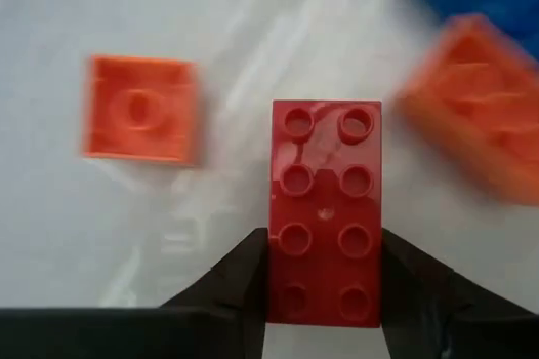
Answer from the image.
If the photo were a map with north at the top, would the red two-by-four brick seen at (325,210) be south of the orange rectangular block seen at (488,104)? yes
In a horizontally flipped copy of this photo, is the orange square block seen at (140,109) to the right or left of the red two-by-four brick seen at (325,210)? right
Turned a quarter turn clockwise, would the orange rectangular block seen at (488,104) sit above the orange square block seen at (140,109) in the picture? no
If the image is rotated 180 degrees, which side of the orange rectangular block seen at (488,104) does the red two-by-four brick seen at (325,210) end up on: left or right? right
